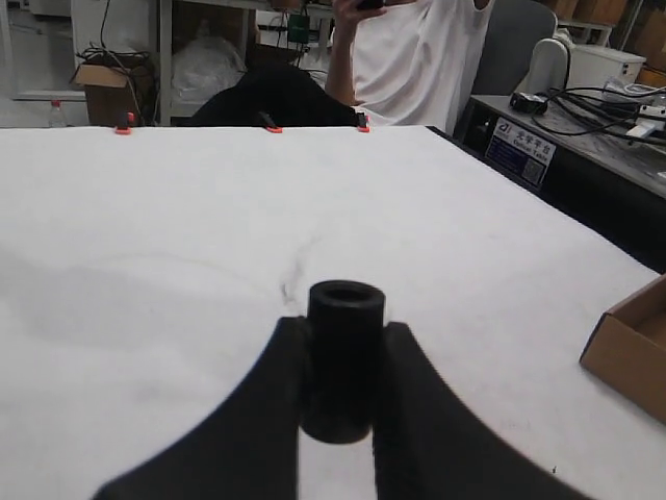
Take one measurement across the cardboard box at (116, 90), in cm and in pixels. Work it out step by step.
Real span ≈ 24.8 cm
Endpoints: (86, 92), (153, 89)
Span in pixels = √((153 − 86)² + (92 − 89)²) = 67 px
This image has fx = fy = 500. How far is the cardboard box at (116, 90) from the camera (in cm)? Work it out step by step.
Distance = focal length × real span ÷ span in pixels = 500 × 24.8 ÷ 67 = 185.1 cm
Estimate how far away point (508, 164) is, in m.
0.752
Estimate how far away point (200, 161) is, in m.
0.584
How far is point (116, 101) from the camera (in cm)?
193.3
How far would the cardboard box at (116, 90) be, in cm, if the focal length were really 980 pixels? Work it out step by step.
Distance = focal length × real span ÷ span in pixels = 980 × 24.8 ÷ 67 = 362.7 cm
